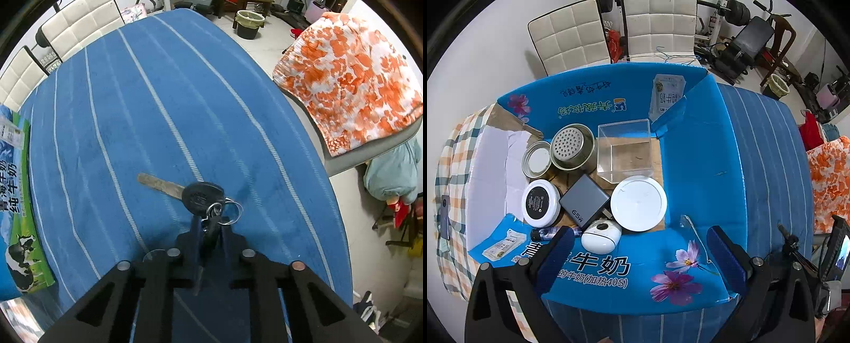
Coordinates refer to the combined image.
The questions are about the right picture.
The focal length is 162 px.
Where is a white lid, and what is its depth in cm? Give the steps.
Pixel: (638, 203)
Edges: (618, 183), (658, 223)
Apparent span = sqrt((658 - 618)^2 + (223 - 183)^2) = 57 px
Physical span: about 6.5 cm
Depth = focal length * physical span / apparent span = 162 * 6.5 / 57 = 18.5 cm
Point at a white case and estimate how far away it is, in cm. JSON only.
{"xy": [600, 239], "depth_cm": 17.5}
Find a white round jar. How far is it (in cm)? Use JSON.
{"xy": [541, 203], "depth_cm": 19.8}
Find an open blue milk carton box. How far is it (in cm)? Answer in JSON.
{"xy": [704, 164], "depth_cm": 16.1}
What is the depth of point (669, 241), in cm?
18.3
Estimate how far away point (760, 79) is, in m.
1.211
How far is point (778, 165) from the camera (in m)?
0.233
